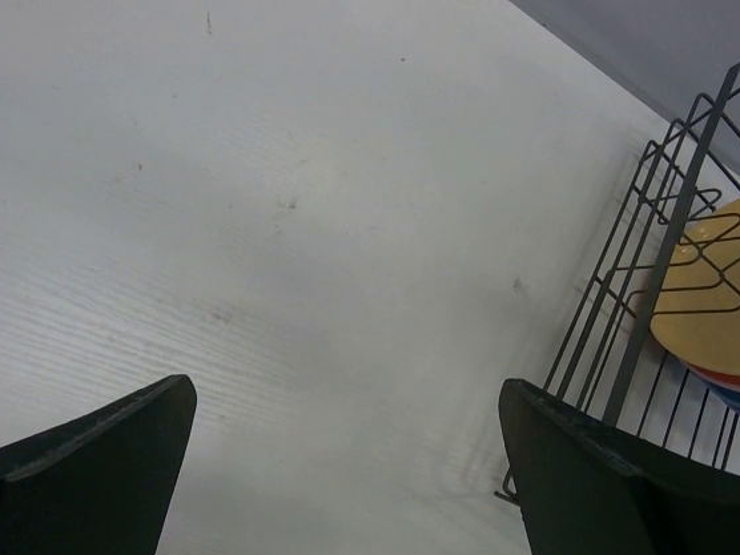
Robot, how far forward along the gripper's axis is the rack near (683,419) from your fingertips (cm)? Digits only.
15.3
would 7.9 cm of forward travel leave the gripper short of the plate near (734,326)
yep
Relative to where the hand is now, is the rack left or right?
right
